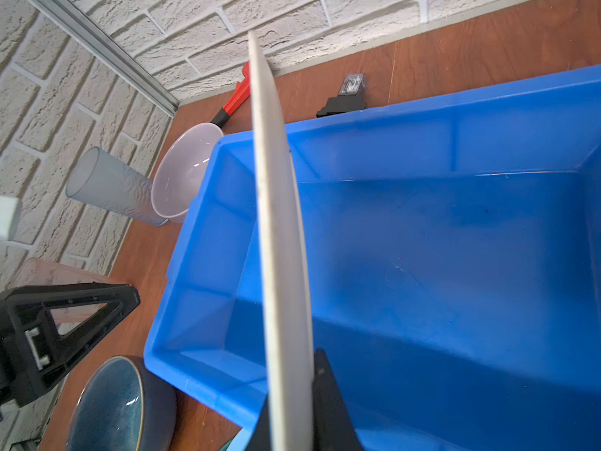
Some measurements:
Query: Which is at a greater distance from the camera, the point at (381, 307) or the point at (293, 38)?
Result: The point at (293, 38)
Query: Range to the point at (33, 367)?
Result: About 18.4cm
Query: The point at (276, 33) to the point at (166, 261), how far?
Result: About 41.7cm
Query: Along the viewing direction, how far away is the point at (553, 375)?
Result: About 17.9cm
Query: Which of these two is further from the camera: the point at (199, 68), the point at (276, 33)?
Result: The point at (199, 68)
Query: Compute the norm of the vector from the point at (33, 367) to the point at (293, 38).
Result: About 50.3cm
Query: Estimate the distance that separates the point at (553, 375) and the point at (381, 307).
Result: About 12.3cm
